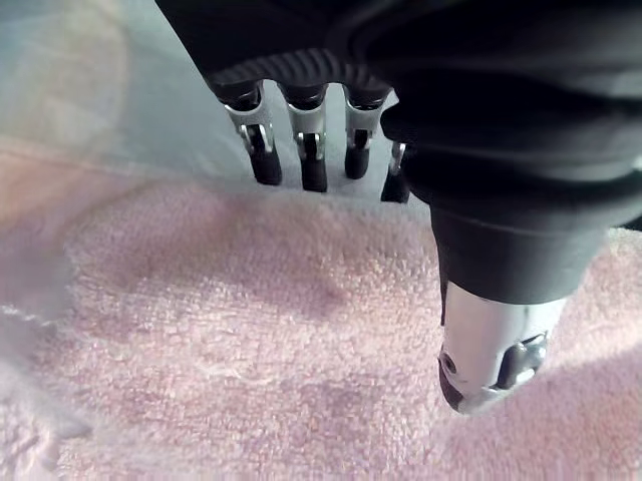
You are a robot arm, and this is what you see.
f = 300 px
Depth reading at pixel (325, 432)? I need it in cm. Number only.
12.1
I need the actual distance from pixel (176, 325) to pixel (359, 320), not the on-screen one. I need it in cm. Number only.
7.8
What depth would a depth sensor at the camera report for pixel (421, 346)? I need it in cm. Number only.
13.0
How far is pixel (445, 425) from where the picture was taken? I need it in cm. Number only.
12.3
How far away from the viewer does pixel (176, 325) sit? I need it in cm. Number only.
12.6
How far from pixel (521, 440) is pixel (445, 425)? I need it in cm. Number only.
3.1
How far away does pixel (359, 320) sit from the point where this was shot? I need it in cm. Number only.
13.1
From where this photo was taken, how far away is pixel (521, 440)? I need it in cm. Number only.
12.2
